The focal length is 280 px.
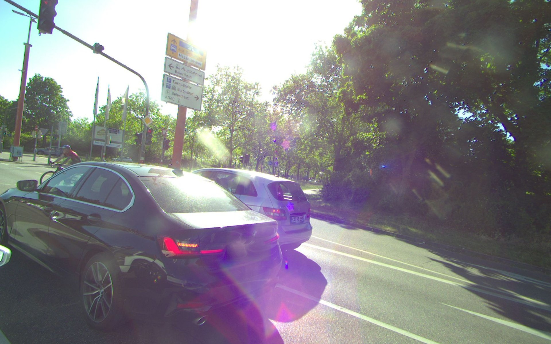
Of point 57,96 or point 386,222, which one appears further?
point 57,96

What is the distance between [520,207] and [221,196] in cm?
1330

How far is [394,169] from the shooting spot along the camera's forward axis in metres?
16.1

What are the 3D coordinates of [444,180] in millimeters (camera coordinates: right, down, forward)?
(8426, 18, 14261)

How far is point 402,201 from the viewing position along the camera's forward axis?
13.8 m

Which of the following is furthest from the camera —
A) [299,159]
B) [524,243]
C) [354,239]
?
[299,159]

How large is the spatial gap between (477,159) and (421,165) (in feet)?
8.82

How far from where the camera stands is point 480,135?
10905mm

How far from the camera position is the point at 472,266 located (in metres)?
7.34

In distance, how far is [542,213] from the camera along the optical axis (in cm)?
1063

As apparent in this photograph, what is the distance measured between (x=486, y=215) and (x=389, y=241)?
4752 mm

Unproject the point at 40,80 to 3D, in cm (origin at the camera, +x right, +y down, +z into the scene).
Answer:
(-4490, -1805, 5372)

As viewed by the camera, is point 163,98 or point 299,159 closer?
point 163,98

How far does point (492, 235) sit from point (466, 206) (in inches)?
58.7

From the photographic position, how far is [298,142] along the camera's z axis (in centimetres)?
3137

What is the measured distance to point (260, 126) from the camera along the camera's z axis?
113ft

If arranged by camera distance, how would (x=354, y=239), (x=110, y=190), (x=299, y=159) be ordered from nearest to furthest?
(x=110, y=190), (x=354, y=239), (x=299, y=159)

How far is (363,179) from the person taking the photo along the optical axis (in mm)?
15491

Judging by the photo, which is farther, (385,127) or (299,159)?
(299,159)

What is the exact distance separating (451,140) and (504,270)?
8.10 metres

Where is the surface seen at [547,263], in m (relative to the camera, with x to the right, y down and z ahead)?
(7.71, 2.28, 8.07)

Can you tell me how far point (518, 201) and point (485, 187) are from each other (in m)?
1.69

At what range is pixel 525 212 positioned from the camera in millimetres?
10762
